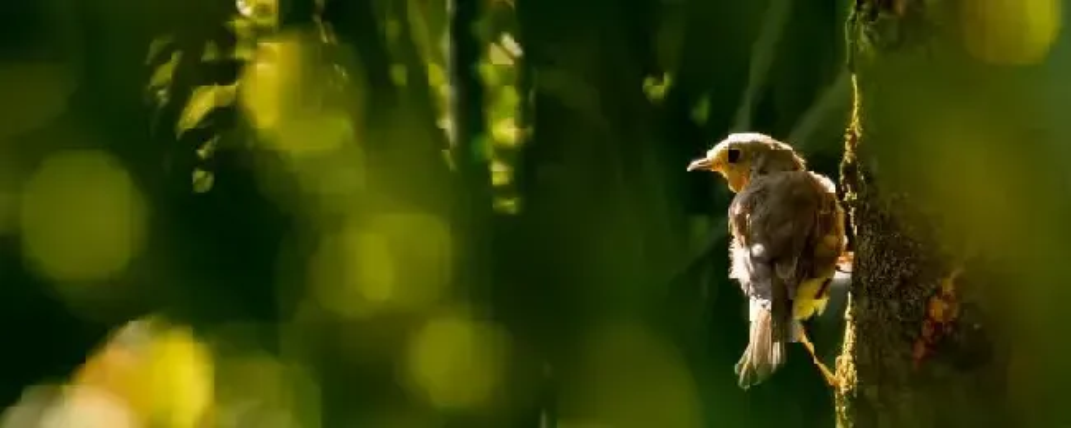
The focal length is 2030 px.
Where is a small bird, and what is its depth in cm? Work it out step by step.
Location: (776, 246)
Edge pixels: (767, 137), (783, 361)
Apparent span = sqrt((783 - 767)**2 + (361 - 137)**2) = 225 px
Physical span ~ 12.0 cm
Depth = focal length * physical span / apparent span = 2030 * 12.0 / 225 = 108.3 cm
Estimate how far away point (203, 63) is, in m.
1.21
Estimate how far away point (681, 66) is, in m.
1.31
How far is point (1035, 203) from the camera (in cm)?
93.7
